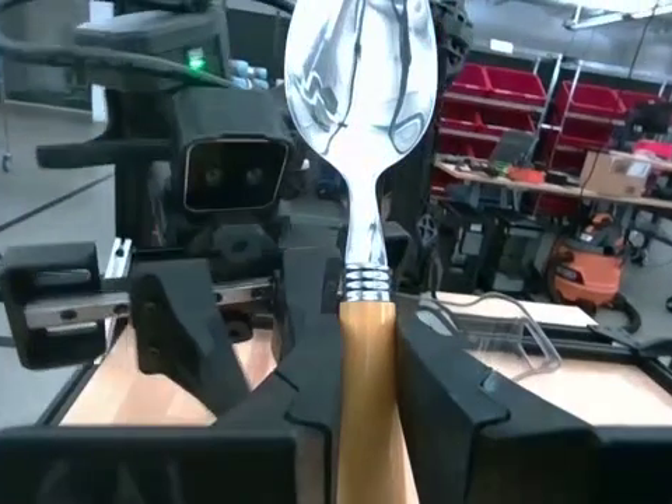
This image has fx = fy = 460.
[request] Straight-line distance, the orange-handled spoon at (363, 167) to pixel (483, 280)?
a. 1.35 meters
b. 2.94 meters
[reply] b.
[request] Straight-line distance, pixel (210, 31) to pixel (613, 203)?
a. 11.24 meters
b. 20.94 meters
c. 3.24 meters
d. 6.03 meters
[reply] c.
[request] Straight-line distance, pixel (669, 81) to pixel (615, 91)?
a. 0.86 meters
b. 1.76 meters
[reply] a.
[request] Straight-line distance, pixel (87, 226) to pixel (660, 81)?
a. 3.14 meters
b. 5.04 meters
[reply] b.
[request] What depth does the camera see the orange-handled spoon at (363, 167) at?
a. 0.06 meters
b. 0.11 meters
[reply] b.
